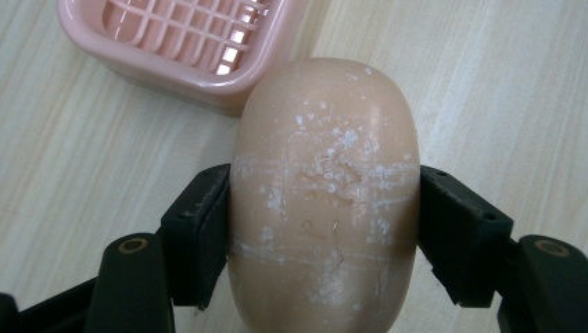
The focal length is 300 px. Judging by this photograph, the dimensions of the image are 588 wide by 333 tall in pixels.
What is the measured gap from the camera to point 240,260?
0.08 m

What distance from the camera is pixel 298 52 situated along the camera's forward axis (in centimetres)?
14.6

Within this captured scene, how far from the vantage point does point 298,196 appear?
7.4 centimetres

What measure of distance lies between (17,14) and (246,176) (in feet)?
0.51

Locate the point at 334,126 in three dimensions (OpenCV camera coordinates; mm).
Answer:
(10, -10, 76)

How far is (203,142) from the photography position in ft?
0.47

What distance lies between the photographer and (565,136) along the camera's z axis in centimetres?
14.8

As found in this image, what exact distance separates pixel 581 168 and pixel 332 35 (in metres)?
0.14

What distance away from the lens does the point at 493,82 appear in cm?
14.8

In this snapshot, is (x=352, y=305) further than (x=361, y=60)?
No

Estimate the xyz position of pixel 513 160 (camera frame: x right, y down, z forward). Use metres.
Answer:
(0.108, -0.003, 0.147)

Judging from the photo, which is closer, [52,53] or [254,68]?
[254,68]

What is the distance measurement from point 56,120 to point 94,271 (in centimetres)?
7.4

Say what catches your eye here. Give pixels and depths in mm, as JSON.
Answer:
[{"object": "light wood table", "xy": [83, 172], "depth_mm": 142}, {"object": "pink soap dish", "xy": [187, 47], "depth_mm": 131}]

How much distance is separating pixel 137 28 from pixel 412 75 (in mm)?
129

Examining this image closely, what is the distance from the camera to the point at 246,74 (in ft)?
0.37

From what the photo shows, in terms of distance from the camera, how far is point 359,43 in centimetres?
14.7
